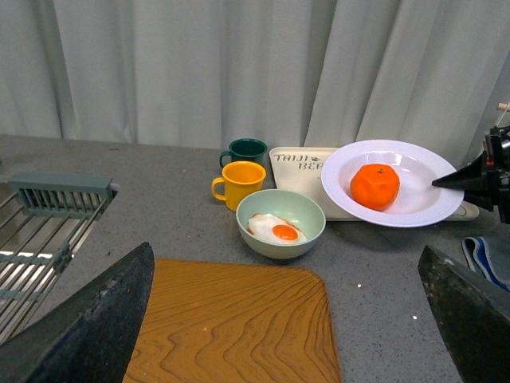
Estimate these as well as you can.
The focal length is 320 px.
lateral correction for the wooden board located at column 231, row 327:
Left by 0.04 m
the wooden board distance along gripper axis:
0.17 m
vertical error from the gripper's centerline to the wooden board, wrist view:
Down by 0.25 m
